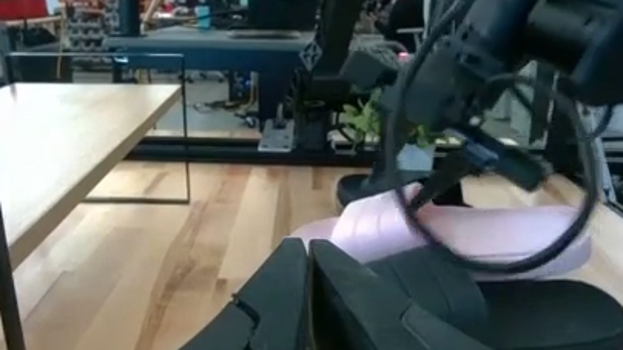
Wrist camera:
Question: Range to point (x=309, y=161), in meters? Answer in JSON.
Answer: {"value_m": 0.761}

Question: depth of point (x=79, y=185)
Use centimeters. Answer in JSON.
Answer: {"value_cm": 27.1}

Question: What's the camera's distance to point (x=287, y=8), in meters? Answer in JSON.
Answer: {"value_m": 1.331}

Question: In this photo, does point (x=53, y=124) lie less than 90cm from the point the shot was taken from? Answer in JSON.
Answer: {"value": true}

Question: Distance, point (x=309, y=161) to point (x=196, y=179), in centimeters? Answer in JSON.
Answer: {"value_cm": 18.0}

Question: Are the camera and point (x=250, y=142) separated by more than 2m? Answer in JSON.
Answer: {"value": false}

